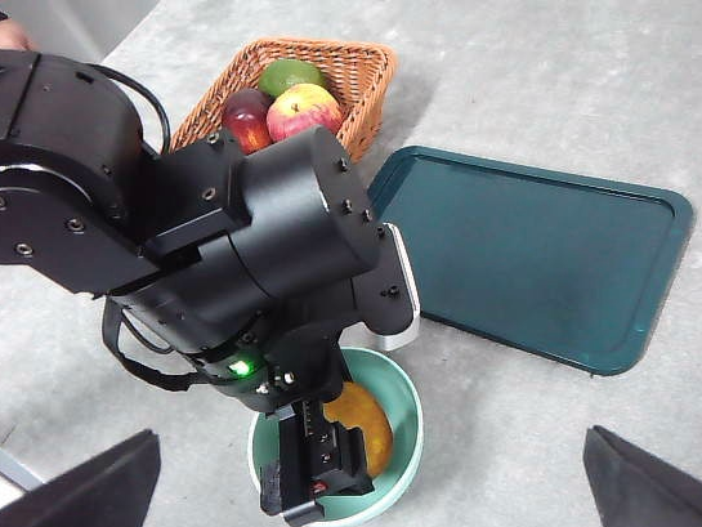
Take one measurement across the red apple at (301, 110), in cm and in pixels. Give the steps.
Physical span ≈ 6.4 cm
Edges: (268, 115), (337, 105)
Apparent span = √((337 − 268)² + (115 − 105)²) = 70 px
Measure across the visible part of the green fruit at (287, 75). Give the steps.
Physical span ≈ 6.3 cm
Edges: (259, 81), (319, 70)
Apparent span = √((319 − 259)² + (81 − 70)²) = 61 px
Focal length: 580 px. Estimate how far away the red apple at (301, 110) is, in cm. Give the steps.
Distance = focal length × physical span / apparent span = 580 × 6.4 / 70 = 53.0 cm
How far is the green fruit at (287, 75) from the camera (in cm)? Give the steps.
Distance = focal length × physical span / apparent span = 580 × 6.3 / 61 = 59.9 cm
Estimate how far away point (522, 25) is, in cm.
61.3
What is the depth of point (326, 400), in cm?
32.7
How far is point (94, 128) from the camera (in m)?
0.194
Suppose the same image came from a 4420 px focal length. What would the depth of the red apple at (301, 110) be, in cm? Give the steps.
Distance = focal length × physical span / apparent span = 4420 × 6.4 / 70 = 404.1 cm
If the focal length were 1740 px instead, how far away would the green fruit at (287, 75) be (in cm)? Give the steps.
Distance = focal length × physical span / apparent span = 1740 × 6.3 / 61 = 179.7 cm
